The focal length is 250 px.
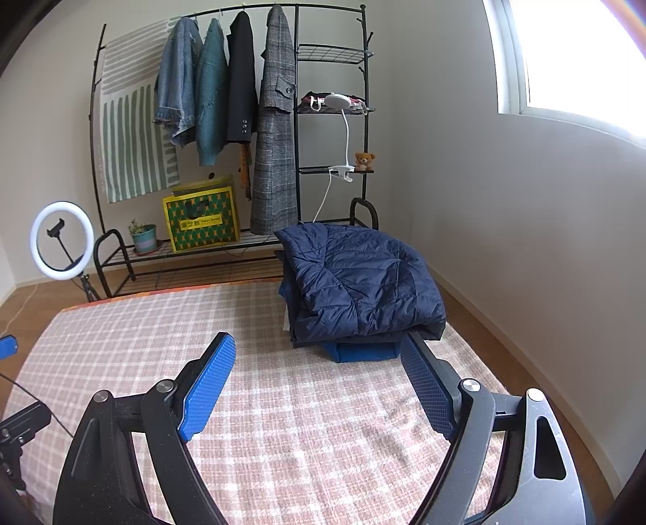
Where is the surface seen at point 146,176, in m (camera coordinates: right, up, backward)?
(-0.809, 0.436, -0.908)

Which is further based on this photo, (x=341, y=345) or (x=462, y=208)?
(x=462, y=208)

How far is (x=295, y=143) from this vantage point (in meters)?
1.028

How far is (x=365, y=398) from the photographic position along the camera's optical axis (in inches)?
13.65

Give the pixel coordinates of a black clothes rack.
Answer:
[296,128]

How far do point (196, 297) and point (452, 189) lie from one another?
1.172 m

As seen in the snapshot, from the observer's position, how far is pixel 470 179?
0.916m

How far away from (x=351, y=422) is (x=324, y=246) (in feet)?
1.145

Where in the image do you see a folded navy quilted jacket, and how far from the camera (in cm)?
(355, 283), 43.2 cm

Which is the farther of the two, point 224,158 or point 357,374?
point 224,158

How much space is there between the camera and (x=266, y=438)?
0.921 feet

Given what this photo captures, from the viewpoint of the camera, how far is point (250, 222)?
3.234 ft

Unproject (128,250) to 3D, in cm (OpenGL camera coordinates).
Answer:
(-117.6, 10.9, -120.6)

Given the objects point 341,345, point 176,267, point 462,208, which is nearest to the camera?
point 341,345

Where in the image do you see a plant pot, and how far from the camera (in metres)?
(143, 238), 1.011 metres

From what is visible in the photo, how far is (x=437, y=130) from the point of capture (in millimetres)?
1037

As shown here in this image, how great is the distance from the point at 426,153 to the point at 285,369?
1.295 metres

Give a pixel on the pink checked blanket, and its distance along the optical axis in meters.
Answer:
(282,404), 0.336 meters

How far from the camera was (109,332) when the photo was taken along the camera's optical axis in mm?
440

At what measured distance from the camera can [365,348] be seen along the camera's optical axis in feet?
1.363

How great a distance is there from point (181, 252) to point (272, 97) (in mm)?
793

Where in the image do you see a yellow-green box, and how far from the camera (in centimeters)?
[201,222], 101.8 centimeters
